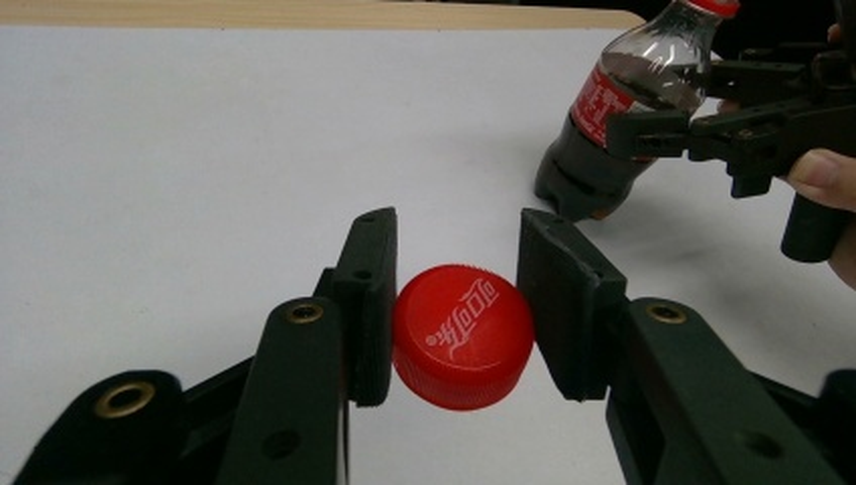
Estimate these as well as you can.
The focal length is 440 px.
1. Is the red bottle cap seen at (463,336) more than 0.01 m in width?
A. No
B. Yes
B
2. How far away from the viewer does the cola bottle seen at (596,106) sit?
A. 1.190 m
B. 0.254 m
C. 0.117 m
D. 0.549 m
B
